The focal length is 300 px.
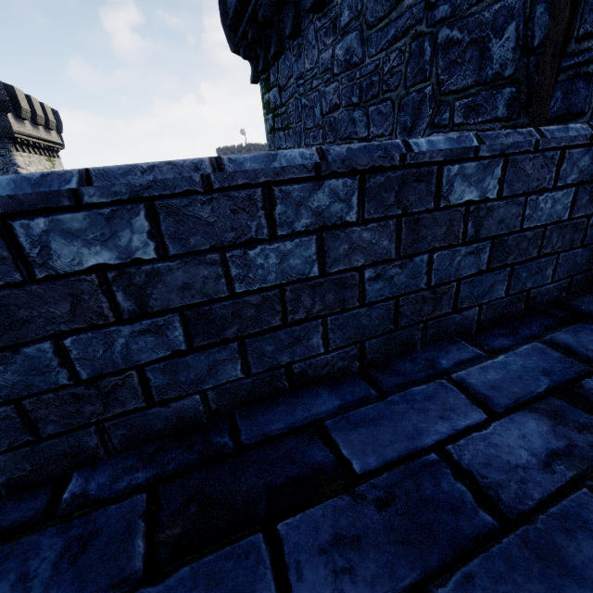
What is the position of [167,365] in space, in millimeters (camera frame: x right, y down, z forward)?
(-487, 260, 1116)

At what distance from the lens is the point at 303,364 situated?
1.35 metres

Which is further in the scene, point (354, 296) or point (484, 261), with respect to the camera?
point (484, 261)

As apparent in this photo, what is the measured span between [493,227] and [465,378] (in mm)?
754

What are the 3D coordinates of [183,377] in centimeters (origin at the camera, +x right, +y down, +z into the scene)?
(-44, 32, 116)

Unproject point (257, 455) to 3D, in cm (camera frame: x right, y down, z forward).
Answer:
(-15, 60, 112)

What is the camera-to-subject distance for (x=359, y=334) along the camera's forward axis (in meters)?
1.40

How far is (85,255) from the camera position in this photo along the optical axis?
0.90 metres

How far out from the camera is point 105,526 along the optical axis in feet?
3.03

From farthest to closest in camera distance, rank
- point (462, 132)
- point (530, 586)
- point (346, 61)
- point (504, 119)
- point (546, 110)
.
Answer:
point (346, 61), point (462, 132), point (504, 119), point (546, 110), point (530, 586)

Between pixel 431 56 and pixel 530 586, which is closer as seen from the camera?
pixel 530 586

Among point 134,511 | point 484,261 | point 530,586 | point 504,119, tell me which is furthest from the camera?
point 504,119

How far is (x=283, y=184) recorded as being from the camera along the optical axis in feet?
3.40

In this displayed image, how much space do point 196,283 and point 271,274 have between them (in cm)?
27

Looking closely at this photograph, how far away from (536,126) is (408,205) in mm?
1739

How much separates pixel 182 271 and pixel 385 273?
0.85m

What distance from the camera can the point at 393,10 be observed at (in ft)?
10.7

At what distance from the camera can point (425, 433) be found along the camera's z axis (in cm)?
113

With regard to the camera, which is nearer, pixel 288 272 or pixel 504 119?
pixel 288 272

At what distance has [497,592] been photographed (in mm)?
694

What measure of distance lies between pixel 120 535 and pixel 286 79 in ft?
24.8

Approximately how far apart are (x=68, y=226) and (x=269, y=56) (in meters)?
8.06

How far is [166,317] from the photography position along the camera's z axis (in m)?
1.05
